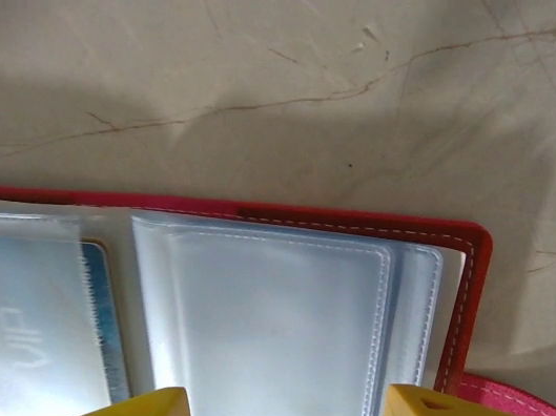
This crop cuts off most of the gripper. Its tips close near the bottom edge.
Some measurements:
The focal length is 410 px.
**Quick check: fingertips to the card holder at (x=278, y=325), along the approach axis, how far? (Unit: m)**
0.015

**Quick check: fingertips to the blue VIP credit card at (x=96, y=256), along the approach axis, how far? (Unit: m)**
0.023

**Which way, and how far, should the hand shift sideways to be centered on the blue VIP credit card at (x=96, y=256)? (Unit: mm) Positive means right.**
-47

